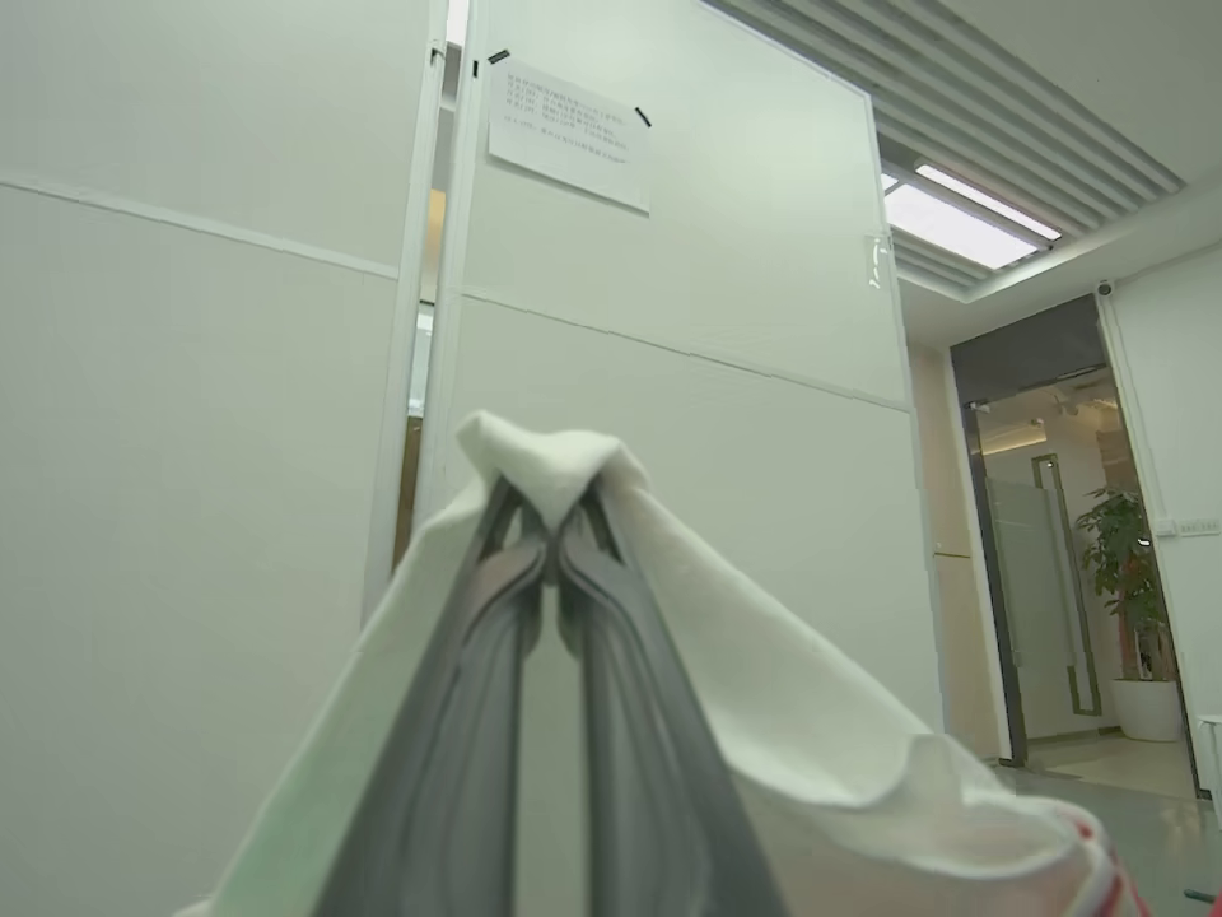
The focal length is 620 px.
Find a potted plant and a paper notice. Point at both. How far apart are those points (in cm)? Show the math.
Potted plant: pixel (1120, 548), depth ~ 346.4 cm
Paper notice: pixel (568, 135), depth ~ 102.3 cm
Difference in the image plane ~ 356.1 cm
Depth difference = 346.4 - 102.3 = 244.1 cm
Total distance = sqrt(difference in the image plane**2 + depth difference**2) = sqrt(356.1**2 + 244.1**2) = 431.7 cm
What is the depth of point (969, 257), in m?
3.22
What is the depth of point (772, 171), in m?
1.25
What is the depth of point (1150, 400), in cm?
304.7
